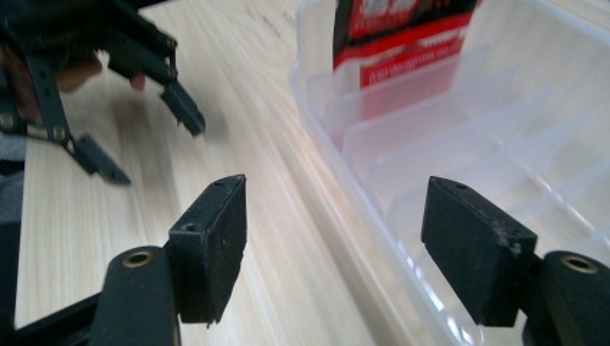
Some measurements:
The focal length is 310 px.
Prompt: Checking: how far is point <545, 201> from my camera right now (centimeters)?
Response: That's 20.8cm.

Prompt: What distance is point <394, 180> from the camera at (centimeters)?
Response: Depth: 17.7cm.

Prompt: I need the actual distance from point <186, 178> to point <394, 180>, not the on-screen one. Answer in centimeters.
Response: It's about 15.9cm.

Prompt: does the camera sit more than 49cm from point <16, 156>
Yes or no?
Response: yes

